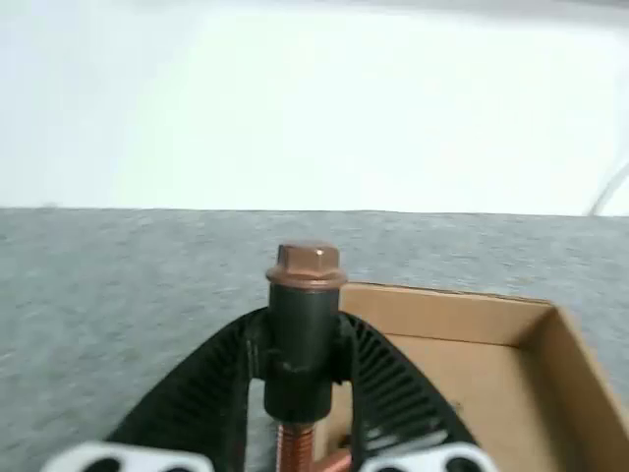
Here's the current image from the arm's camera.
For the point at 160,238 and the point at 253,322, which is farther from the camera?
(A) the point at 253,322 (B) the point at 160,238
-> B
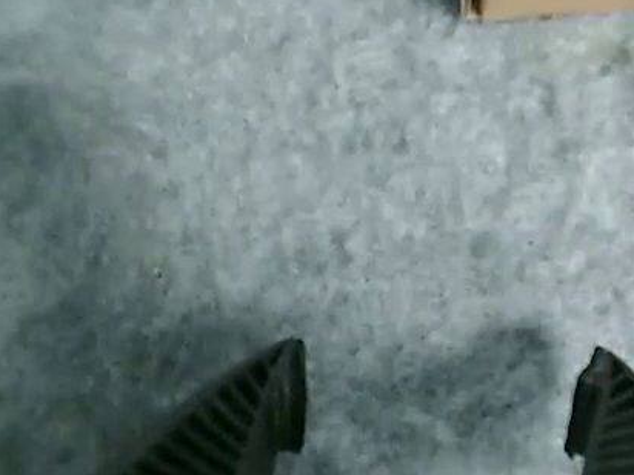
For the point at 339,283 and the point at 226,408, which is farther from the camera?
(A) the point at 226,408 (B) the point at 339,283
-> B
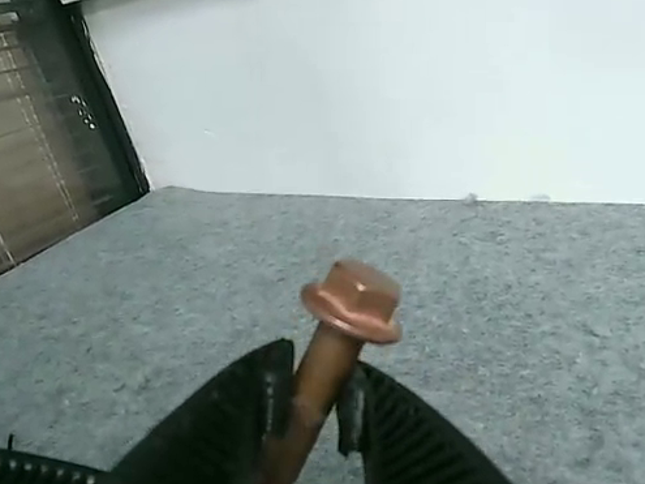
For the point at 104,392 and the point at 471,479, which is farther from the camera?
(A) the point at 104,392 (B) the point at 471,479
-> A
